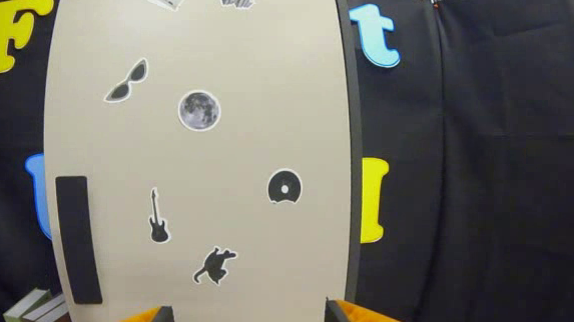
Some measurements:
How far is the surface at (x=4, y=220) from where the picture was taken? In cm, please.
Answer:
The surface at (x=4, y=220) sits about 66.6cm away.
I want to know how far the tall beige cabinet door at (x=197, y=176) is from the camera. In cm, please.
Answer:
33.0cm from the camera.
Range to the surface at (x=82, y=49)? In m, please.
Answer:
0.267m, roughly.
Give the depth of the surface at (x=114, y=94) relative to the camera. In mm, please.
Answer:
Approximately 287mm.
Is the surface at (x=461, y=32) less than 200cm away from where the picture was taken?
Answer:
yep
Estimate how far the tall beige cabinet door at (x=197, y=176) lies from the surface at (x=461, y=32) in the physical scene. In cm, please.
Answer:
120.1cm
